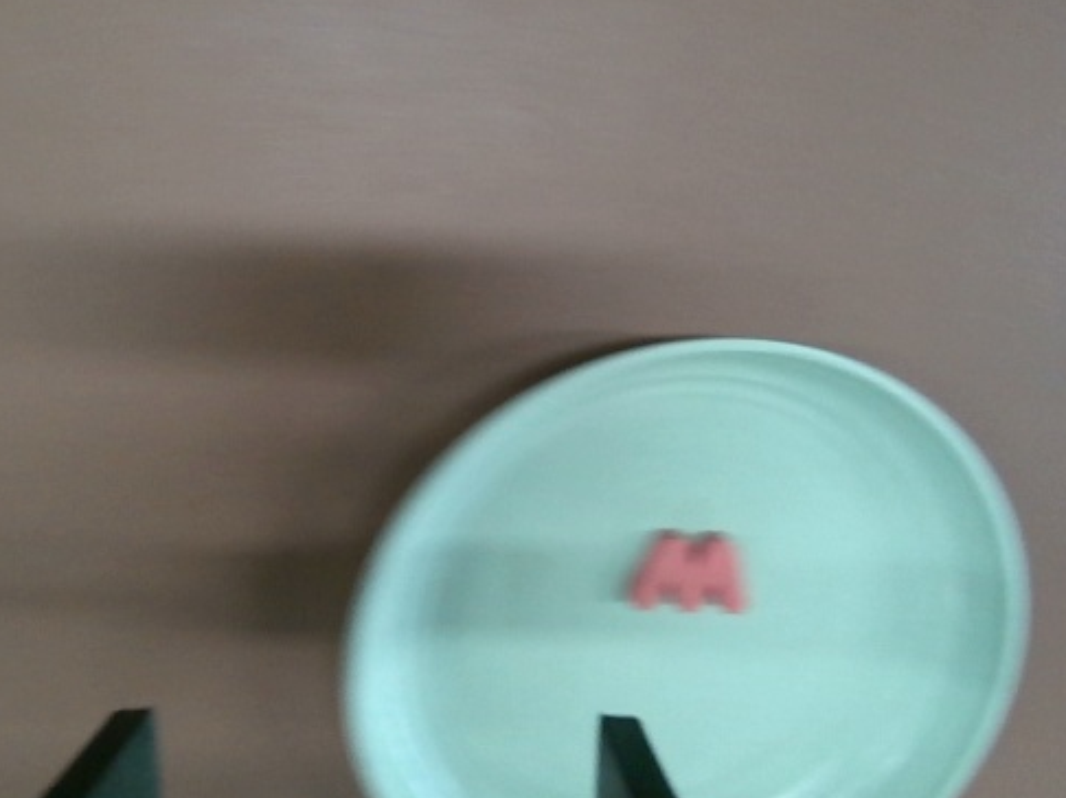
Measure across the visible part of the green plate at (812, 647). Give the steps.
Physical size ≈ 19.6 cm
Edges: (347, 694), (1022, 559)
Apparent size = √((1022 - 347)² + (694 - 559)²) = 688 px
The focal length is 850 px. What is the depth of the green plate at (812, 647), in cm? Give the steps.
Distance = focal length × physical size / apparent size = 850 × 19.6 / 688 = 24.2 cm
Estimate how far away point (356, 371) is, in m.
0.24
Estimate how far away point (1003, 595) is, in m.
0.24
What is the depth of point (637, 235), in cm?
23.4
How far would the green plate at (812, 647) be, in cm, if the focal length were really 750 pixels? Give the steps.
Distance = focal length × physical size / apparent size = 750 × 19.6 / 688 = 21.4 cm
